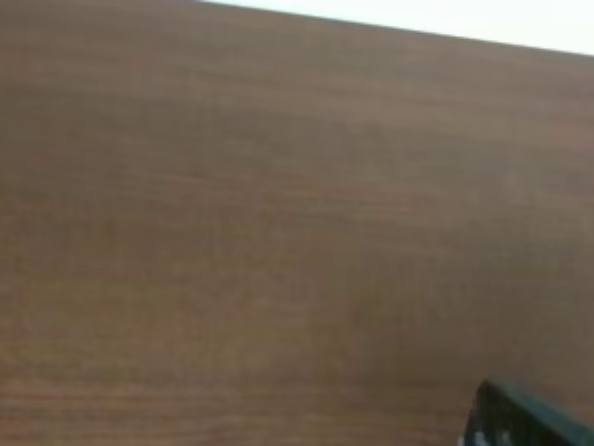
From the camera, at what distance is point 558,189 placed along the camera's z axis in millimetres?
581

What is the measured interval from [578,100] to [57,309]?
1.747 ft

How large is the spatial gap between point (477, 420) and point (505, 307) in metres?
0.39

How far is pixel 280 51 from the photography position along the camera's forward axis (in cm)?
59.3

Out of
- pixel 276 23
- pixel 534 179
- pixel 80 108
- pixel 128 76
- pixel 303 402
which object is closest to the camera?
pixel 303 402

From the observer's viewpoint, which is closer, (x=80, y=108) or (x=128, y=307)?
(x=128, y=307)

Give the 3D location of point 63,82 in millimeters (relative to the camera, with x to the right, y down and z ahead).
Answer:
(-182, -110, 488)

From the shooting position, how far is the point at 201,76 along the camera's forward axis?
541 mm

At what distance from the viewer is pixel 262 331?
405mm

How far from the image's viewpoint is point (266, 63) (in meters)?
0.58

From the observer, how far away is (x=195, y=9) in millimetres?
601

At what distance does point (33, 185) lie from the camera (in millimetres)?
419

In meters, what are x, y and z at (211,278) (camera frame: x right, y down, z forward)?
(-0.055, 0.035, 0.418)

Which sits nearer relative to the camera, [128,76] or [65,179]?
[65,179]

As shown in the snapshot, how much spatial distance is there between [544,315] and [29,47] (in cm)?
43.0

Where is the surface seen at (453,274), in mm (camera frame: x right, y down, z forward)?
(103, 34, 484)

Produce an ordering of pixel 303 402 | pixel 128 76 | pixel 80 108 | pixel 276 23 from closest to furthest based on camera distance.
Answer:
1. pixel 303 402
2. pixel 80 108
3. pixel 128 76
4. pixel 276 23

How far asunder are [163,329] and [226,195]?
11.9 cm

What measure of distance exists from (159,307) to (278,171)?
154 mm

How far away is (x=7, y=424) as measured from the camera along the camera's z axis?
1.051 feet

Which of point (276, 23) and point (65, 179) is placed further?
point (276, 23)

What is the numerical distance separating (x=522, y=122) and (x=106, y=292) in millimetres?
414

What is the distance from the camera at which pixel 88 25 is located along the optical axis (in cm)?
54.1
